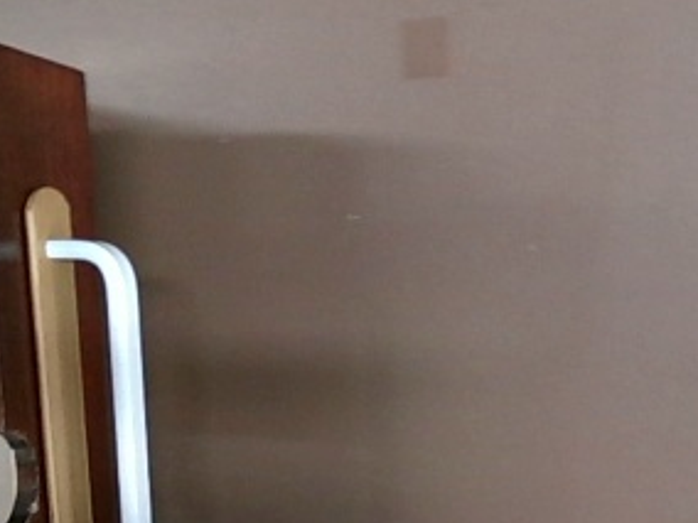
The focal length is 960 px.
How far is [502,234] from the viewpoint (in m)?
0.494

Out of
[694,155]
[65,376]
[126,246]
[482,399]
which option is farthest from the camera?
[126,246]

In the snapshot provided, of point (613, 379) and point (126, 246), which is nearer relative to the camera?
point (613, 379)

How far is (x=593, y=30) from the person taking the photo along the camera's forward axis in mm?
477

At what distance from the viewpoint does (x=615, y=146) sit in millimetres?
478

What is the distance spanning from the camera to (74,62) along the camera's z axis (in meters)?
0.547

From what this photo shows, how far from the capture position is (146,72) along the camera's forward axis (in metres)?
0.538

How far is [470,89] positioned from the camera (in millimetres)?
494

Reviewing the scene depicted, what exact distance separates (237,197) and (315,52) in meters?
0.087

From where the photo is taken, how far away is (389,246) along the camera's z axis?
0.509 metres

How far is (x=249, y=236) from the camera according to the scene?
20.82 inches

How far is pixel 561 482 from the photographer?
493 millimetres

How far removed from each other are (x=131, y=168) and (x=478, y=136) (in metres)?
0.191

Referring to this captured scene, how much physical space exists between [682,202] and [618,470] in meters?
0.142

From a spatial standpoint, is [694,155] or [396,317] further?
[396,317]

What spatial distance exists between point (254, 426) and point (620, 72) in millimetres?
270

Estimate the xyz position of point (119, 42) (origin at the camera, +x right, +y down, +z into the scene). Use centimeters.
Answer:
(-12.1, -11.5, 54.1)

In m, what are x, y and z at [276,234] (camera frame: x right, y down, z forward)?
(-0.038, -0.013, 0.525)

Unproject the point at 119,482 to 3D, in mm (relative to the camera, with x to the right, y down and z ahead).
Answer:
(-93, 91, 391)

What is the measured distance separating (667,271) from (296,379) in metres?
0.206

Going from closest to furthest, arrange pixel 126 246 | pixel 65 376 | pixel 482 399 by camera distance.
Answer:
pixel 65 376 → pixel 482 399 → pixel 126 246

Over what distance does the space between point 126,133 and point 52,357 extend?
0.189m
